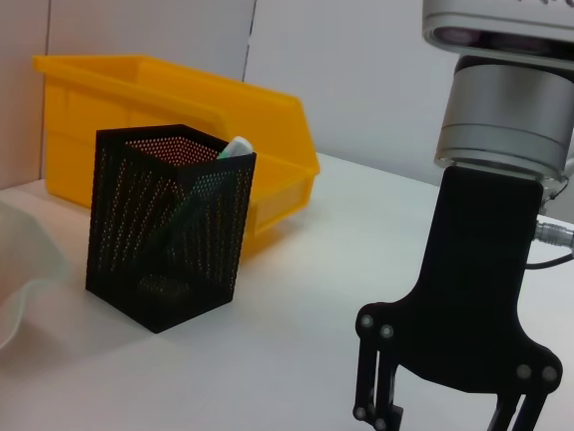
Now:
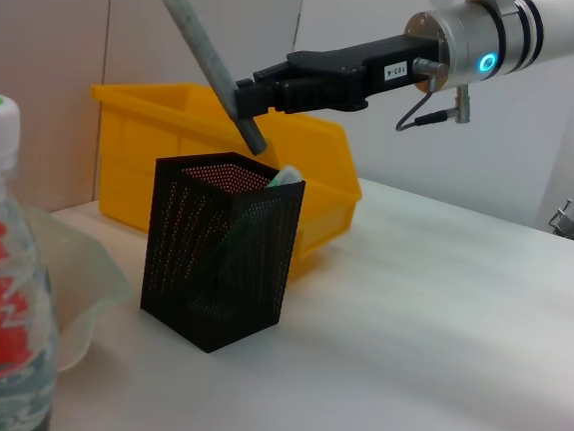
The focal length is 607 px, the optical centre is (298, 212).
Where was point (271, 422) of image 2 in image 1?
[220, 402]
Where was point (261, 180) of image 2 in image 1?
[210, 153]
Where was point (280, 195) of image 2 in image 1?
[229, 168]
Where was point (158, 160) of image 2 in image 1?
[98, 132]
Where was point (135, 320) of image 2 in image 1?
[81, 301]
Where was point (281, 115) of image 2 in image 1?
[235, 87]
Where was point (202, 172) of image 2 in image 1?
[148, 145]
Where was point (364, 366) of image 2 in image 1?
[319, 342]
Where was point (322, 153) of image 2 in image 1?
[279, 127]
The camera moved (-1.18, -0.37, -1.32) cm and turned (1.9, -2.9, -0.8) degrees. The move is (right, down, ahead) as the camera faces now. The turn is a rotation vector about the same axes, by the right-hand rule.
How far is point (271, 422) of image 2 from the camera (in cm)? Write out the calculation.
In image 1: (220, 402)
Lens distortion: small
Without the rotation = (220, 402) rotated by (-1.9, 2.9, 0.8) degrees = (248, 422)
Disparity in x = 248 - 271 = -23 px
Pixels from centre = 248 - 298 = -50 px
Depth = (focal length · move right - pixels from centre · move ahead) / disparity = (607 · (-1.18) - (-50) · (-1.32)) / (-23) = (-716.26 - 66) / (-23) = -782.26 / (-23) = 34.0 cm
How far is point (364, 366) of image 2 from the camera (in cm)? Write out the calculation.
In image 1: (319, 342)
Lens distortion: small
Without the rotation = (319, 342) rotated by (-1.9, 2.9, 0.8) degrees = (348, 364)
Disparity in x = 348 - 364 = -16 px
Pixels from centre = 348 - 298 = 50 px
Depth = (focal length · move right - pixels from centre · move ahead) / disparity = (607 · (-1.18) - 50 · (-1.32)) / (-16) = (-716.26 - (-66)) / (-16) = -650.26 / (-16) = 40.6 cm
